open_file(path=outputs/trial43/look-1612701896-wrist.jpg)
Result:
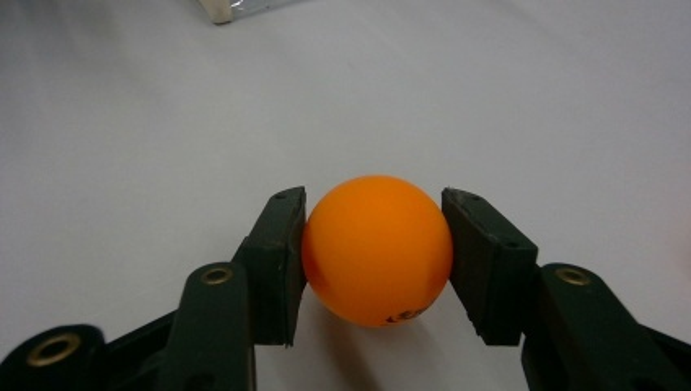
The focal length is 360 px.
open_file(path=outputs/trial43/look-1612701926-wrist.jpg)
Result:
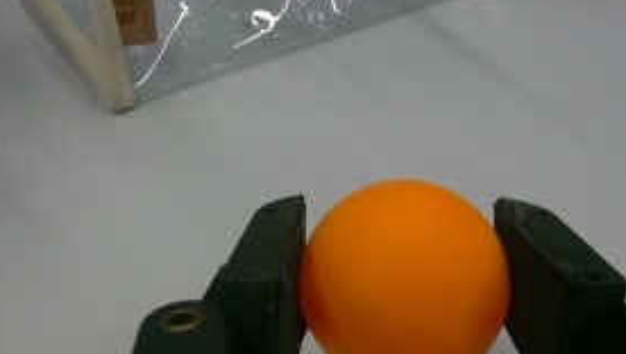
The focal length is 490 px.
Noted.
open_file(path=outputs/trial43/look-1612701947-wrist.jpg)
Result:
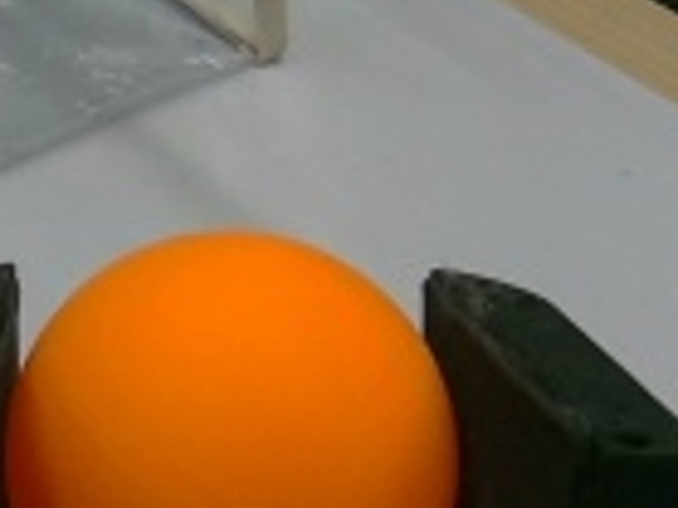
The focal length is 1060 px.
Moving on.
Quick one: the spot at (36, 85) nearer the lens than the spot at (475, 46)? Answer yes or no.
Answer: Yes.
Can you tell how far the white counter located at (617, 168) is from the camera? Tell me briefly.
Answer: Approximately 34.5cm.
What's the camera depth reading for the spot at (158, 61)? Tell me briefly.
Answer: Estimated at 33.5cm.
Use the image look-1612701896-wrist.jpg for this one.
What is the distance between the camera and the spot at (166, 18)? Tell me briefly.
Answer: Looks like 20.4cm.
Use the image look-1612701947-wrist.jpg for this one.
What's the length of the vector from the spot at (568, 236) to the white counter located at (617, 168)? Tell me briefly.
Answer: Looks like 4.2cm.
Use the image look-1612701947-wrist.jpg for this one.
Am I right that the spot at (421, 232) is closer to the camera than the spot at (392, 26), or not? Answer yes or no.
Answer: Yes.
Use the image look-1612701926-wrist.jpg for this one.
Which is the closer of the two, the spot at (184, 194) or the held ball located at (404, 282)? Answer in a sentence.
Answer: The held ball located at (404, 282) is nearer.
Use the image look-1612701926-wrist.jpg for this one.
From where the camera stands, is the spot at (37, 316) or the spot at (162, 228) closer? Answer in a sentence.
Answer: That's the spot at (37, 316).
